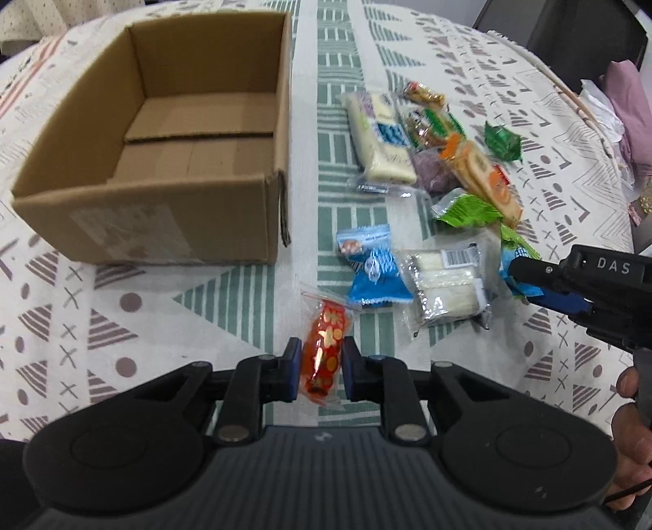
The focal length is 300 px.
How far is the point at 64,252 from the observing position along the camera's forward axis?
0.143 meters

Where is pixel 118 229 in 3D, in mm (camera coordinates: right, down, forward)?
(-106, -21, 131)

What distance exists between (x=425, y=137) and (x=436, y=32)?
344mm

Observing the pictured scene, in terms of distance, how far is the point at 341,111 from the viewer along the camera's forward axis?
0.274 m

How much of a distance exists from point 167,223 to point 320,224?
0.119 metres

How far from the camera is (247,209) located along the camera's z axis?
0.424ft

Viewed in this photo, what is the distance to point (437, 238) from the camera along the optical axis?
0.769 feet

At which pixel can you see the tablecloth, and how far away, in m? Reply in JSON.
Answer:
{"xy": [122, 326], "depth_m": 0.180}

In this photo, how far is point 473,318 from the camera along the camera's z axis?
0.707 feet

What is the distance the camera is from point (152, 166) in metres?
0.217

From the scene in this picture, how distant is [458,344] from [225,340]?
0.170 metres

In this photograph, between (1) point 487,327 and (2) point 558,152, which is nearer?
(1) point 487,327

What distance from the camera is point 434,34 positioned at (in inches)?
15.09

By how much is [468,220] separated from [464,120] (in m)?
0.171

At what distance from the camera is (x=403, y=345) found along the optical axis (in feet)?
0.676

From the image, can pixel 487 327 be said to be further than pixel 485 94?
No

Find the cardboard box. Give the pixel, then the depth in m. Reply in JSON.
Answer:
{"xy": [163, 212], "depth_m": 0.124}

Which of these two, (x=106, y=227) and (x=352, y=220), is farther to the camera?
(x=352, y=220)

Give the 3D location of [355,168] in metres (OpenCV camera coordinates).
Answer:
(0.028, -0.087, 0.248)
